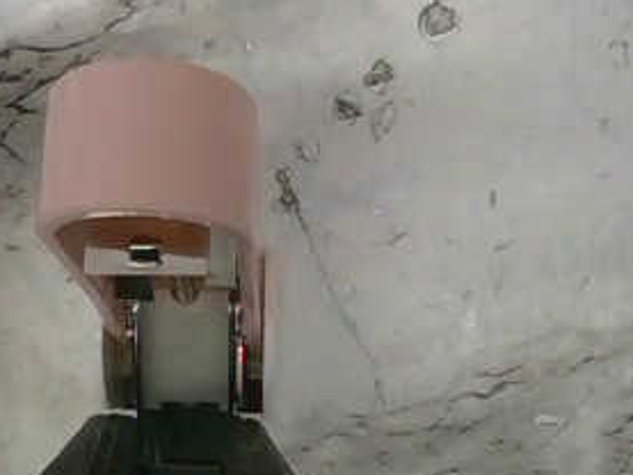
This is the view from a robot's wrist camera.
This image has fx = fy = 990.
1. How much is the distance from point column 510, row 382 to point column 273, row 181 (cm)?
roughly 5.3 centimetres
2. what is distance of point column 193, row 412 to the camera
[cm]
roughly 14.9 centimetres
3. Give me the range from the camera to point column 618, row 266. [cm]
roughly 16.7 centimetres
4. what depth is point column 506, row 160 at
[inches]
roughly 6.4 inches
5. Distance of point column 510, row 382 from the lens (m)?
roughly 0.170 metres
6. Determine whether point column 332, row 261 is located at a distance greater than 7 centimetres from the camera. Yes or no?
yes
